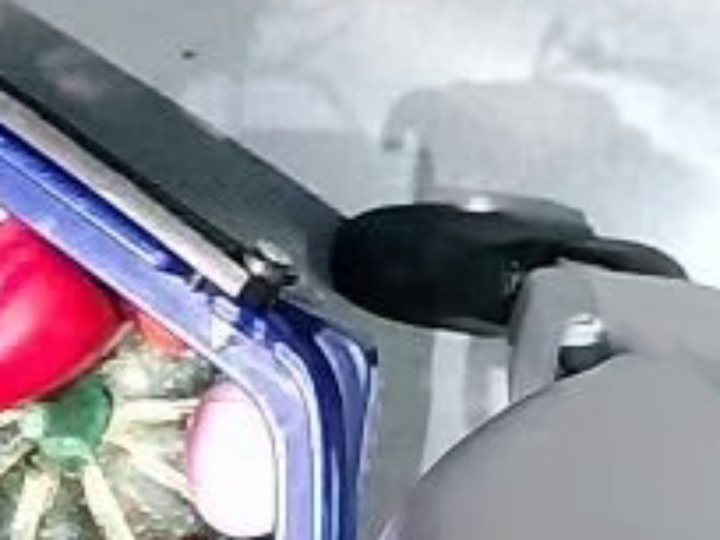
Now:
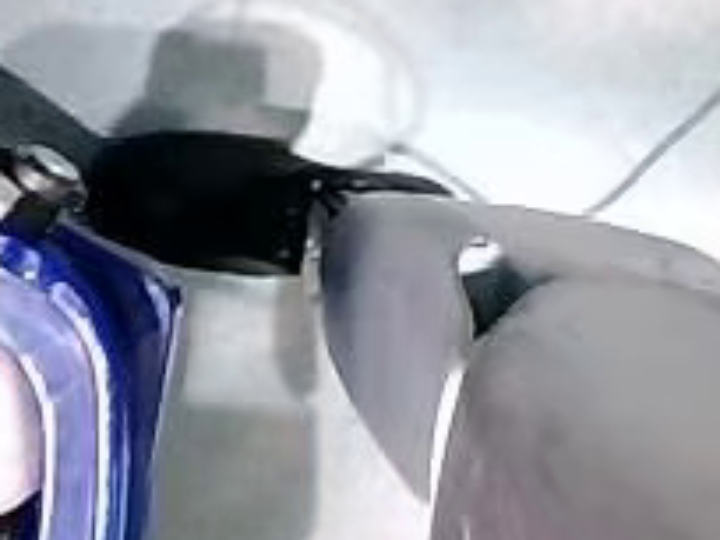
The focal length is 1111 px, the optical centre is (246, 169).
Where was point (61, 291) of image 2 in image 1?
[282, 349]
